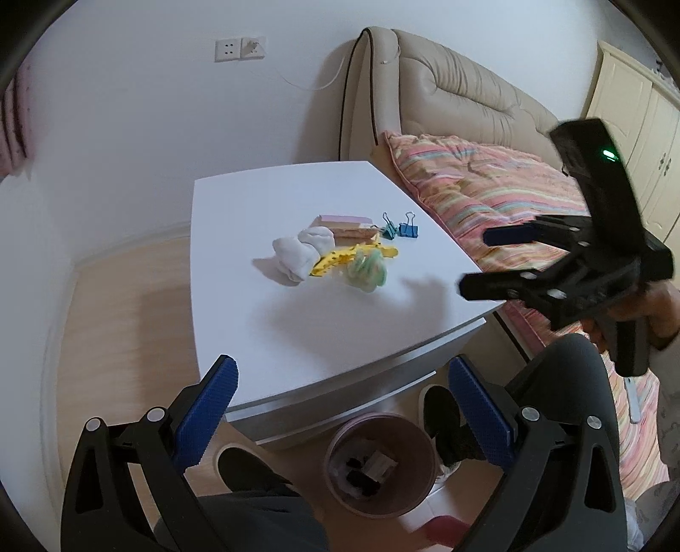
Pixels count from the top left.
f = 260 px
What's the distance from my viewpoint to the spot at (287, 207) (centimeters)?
approximately 34.7 centimeters
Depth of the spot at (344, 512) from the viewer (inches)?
approximately 17.4 inches
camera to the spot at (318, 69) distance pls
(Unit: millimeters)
approximately 693 millimeters
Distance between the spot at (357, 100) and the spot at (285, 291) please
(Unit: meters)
approximately 0.842 meters
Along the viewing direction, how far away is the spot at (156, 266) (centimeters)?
approximately 84.5 centimeters
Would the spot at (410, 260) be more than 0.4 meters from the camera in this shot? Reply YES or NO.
NO
